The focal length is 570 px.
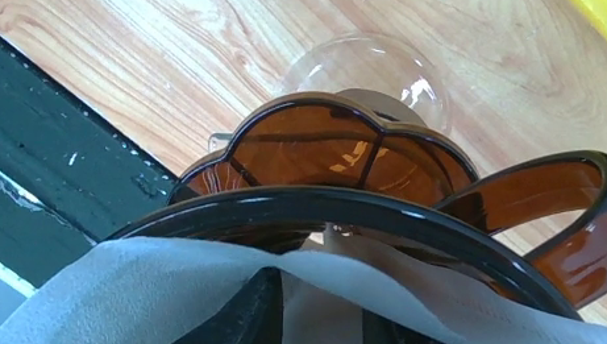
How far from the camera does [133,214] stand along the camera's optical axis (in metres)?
0.32

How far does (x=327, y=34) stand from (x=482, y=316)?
0.21 metres

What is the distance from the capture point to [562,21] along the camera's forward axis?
0.26 m

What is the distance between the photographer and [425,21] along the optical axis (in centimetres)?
26.8

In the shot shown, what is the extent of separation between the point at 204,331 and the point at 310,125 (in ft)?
0.23

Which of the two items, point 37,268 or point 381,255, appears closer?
point 381,255

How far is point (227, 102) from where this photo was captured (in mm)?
296

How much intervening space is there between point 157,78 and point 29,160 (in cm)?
9.1

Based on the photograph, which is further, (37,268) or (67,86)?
(37,268)

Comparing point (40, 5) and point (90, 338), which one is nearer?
point (90, 338)

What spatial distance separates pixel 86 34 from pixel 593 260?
0.27m

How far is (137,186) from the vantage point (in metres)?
0.32

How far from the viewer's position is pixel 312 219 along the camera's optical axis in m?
0.10

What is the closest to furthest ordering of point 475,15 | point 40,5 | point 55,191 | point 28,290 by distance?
point 475,15, point 40,5, point 55,191, point 28,290

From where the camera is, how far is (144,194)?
0.32 meters

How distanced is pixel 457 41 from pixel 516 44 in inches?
1.09

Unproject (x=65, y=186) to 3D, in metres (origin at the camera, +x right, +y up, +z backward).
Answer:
(-0.134, -0.009, -0.323)

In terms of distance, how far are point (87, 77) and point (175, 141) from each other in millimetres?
55

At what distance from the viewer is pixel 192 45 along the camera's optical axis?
28.8 centimetres

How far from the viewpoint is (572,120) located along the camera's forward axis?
0.903 feet

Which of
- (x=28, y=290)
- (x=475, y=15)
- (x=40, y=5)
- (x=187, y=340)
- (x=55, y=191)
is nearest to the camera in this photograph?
(x=187, y=340)

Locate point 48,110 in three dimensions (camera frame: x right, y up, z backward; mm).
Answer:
(-136, 33, -309)

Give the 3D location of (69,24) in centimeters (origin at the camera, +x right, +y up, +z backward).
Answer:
(-11.7, 7.3, -29.2)
